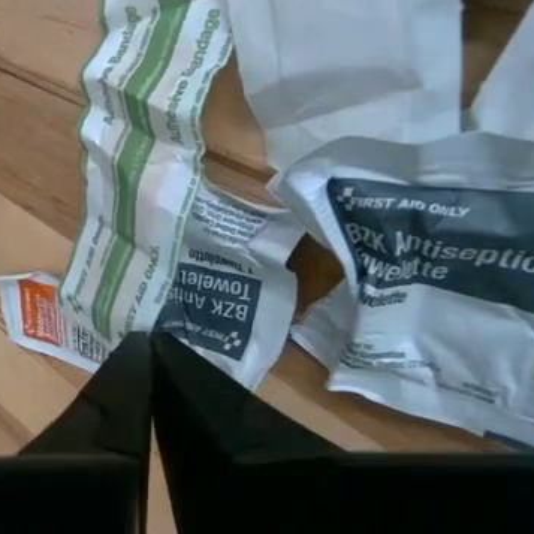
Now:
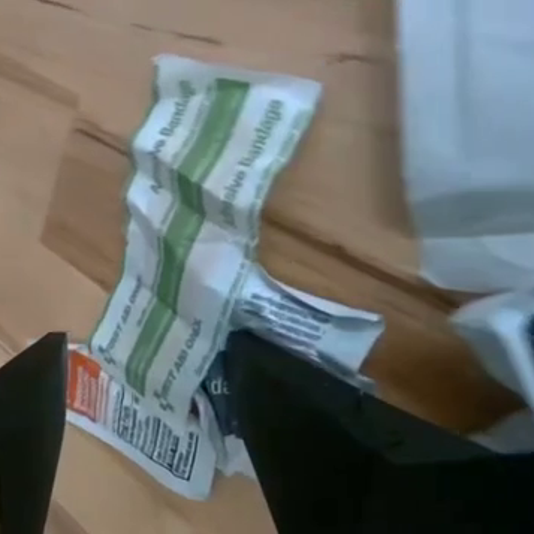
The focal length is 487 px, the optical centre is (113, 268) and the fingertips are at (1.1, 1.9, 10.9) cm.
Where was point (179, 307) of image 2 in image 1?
[137, 238]
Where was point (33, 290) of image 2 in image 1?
out of view
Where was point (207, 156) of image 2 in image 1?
[152, 74]
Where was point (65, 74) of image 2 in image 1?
out of view
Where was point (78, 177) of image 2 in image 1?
out of view
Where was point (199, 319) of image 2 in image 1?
[156, 246]
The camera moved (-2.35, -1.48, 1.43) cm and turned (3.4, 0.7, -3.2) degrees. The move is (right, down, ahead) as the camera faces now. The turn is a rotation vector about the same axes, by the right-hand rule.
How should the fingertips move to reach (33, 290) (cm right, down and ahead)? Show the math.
Match in image 1: out of view, so can't triangulate
Depth: about 14.7 cm
Right of the camera = (x - centre x) * depth / focal length = (33 - 113) * 14.7 / 487 = -2.4 cm
Down from the camera = (y - centre y) * depth / focal length = (290 - 268) * 14.7 / 487 = 0.7 cm
From the fingertips = (right, down, depth) - fingertips = (-2.4, 0.7, 14.7) - (1.1, 1.9, 10.9) = (-3.5, -1.2, 3.8) cm
Between the fingers? no
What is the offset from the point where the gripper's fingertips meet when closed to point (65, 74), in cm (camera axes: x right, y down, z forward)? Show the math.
Match in image 1: out of view, so can't triangulate
Depth: about 11.9 cm
Right of the camera = (x - centre x) * depth / focal length = (65 - 113) * 11.9 / 487 = -1.2 cm
Down from the camera = (y - centre y) * depth / focal length = (74 - 268) * 11.9 / 487 = -4.7 cm
From the fingertips = (right, down, depth) - fingertips = (-1.2, -4.7, 11.9) - (1.1, 1.9, 10.9) = (-2.3, -6.6, 1.0) cm
Between the fingers? no
